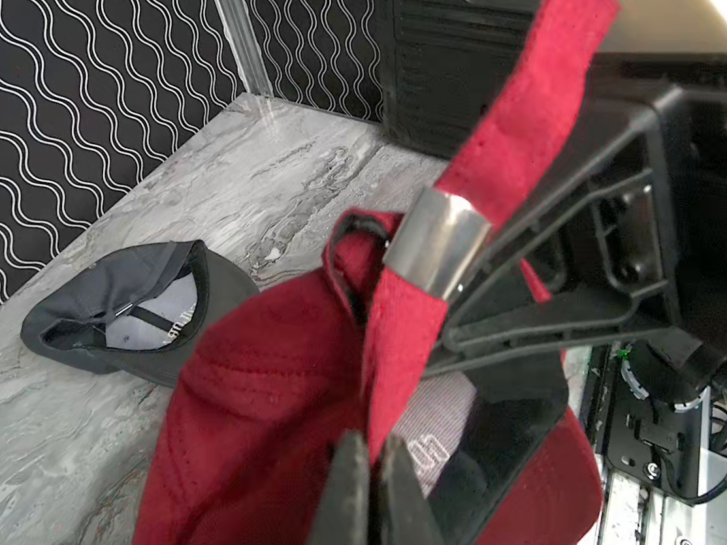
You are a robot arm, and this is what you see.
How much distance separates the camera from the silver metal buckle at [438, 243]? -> By my estimate, the silver metal buckle at [438, 243] is 0.094 metres from the camera.
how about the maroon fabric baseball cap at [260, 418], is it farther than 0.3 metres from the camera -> no
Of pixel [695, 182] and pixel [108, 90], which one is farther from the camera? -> As for pixel [108, 90] and pixel [695, 182], the farther away is pixel [108, 90].
